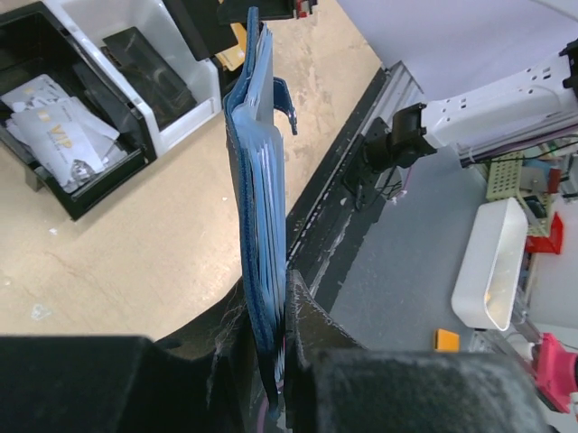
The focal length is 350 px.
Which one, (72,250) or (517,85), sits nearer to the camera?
(72,250)

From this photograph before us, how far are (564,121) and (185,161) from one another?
778 mm

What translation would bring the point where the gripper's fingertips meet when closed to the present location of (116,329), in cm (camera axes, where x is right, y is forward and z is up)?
(-19.4, 25.1, -10.1)

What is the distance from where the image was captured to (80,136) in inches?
15.38

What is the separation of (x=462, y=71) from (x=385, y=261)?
470 millimetres

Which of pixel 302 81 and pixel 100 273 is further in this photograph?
pixel 302 81

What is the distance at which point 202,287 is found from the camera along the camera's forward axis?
0.466m

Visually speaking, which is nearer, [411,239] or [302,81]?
[302,81]

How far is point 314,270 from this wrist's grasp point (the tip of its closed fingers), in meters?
0.432

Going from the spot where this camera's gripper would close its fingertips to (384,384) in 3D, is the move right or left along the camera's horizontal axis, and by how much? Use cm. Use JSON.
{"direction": "right", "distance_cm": 1.6}

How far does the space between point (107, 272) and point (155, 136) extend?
16.8 cm

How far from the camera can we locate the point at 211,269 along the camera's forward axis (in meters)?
0.477

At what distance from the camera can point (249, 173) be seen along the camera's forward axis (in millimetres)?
98

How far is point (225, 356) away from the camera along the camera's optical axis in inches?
2.46

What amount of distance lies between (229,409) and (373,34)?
0.874 metres

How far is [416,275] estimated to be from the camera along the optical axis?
0.720 m

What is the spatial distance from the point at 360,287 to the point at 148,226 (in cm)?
37.0

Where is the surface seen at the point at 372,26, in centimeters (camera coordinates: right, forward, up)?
(17.6, 77.6, 43.0)

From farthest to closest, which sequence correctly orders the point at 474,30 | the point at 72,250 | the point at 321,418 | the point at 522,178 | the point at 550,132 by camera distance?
the point at 522,178 → the point at 550,132 → the point at 474,30 → the point at 72,250 → the point at 321,418

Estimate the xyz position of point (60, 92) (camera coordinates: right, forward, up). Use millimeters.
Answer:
(-260, 388, 142)

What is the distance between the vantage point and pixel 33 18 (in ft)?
1.114

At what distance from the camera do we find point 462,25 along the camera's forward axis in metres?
0.706

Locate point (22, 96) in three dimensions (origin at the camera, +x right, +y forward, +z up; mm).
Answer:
(-287, 367, 130)

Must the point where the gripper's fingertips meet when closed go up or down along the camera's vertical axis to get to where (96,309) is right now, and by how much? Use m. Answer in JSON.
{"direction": "down", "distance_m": 0.076}

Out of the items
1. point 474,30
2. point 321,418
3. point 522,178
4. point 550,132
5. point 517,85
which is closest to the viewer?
point 321,418

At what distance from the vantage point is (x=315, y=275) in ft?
1.877

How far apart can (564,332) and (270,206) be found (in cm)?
298.4
